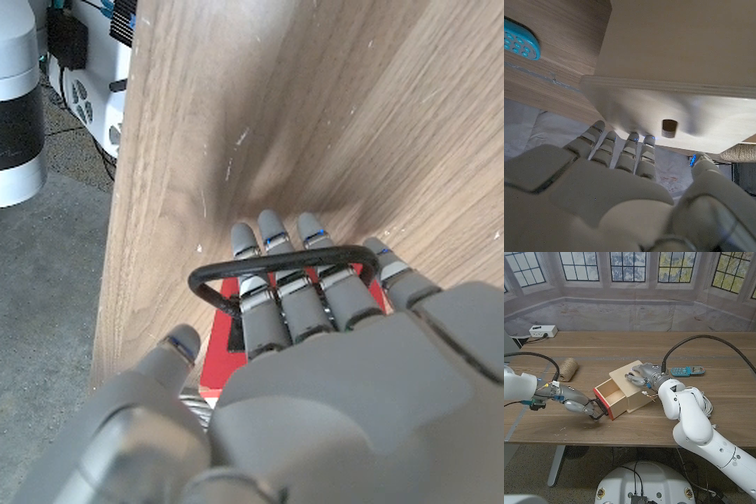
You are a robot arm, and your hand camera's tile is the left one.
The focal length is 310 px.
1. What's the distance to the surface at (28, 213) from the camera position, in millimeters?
Approx. 1097 mm
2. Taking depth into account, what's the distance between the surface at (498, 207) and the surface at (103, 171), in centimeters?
Approx. 127.2 cm
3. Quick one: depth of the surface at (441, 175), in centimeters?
Approx. 17.1 cm
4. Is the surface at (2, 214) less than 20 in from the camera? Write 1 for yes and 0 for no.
0
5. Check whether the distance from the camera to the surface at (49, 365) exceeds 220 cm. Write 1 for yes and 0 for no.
0
